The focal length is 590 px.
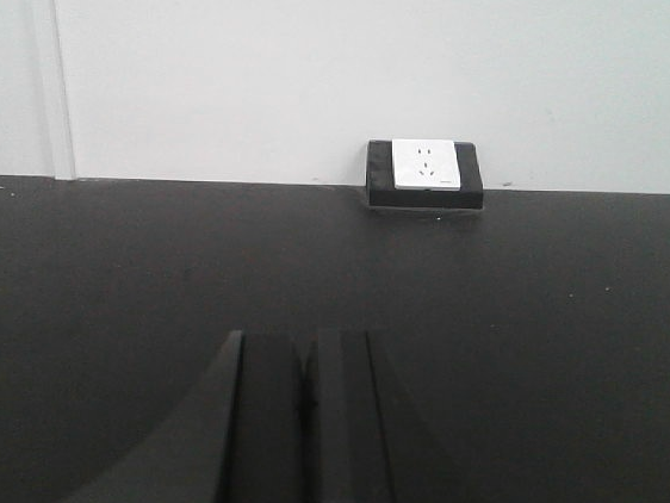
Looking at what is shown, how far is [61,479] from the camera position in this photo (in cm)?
32.4

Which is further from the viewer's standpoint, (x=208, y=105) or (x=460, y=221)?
(x=208, y=105)

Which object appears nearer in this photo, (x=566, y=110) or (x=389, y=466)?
(x=389, y=466)

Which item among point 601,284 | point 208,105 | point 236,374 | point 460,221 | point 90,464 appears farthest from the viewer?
point 208,105

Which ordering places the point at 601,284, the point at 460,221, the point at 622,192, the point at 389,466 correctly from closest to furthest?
the point at 389,466 → the point at 601,284 → the point at 460,221 → the point at 622,192

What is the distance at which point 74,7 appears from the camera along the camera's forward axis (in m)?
0.717

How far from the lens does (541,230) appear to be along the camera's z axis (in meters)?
0.701

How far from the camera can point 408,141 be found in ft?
2.591

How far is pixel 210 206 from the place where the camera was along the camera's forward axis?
28.59 inches

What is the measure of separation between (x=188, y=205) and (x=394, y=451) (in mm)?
676

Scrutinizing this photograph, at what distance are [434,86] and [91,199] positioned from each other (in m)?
0.467

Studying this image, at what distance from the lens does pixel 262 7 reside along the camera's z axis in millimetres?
725

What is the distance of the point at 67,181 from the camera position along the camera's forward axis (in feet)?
2.588

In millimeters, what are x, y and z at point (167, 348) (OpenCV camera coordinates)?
(-126, 73, 441)

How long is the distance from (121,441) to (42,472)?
0.044 metres

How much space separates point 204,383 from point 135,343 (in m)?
0.373

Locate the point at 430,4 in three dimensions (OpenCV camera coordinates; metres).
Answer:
(0.120, -0.309, 0.730)

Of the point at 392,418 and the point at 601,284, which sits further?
the point at 601,284

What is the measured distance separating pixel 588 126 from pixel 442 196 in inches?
9.14

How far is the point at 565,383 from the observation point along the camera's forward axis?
429 mm

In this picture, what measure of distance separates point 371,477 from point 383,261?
0.522m

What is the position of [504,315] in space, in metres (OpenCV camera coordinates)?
(0.143, 0.053, 0.512)

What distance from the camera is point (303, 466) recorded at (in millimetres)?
83
